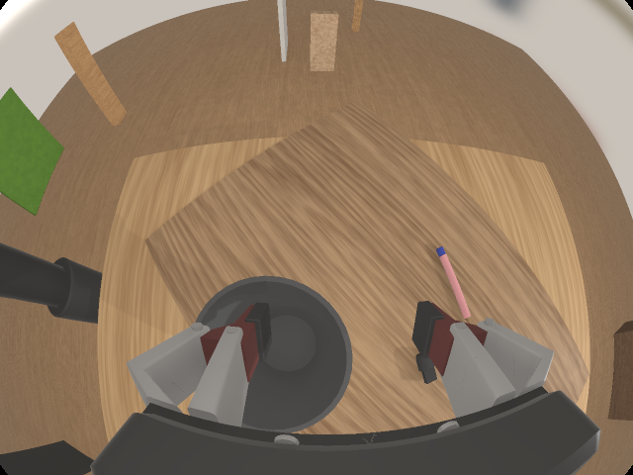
Operator: Say how the jaws should travel, in their own frame, to arrive at the plug at column 426, row 369. Tell me briefly.
Robot: Should be 0.092 m right, 0.098 m down and 0.072 m forward.
Operator: camera view, up or down, to get the fingers pointed at the cup at column 293, row 349
Tell me briefly.
Robot: Camera frame says down.
Operator: Forward distance along the approach axis, fingertips to the pen at column 454, row 284? Tell me briefly.
Robot: 0.123 m from the fingertips.
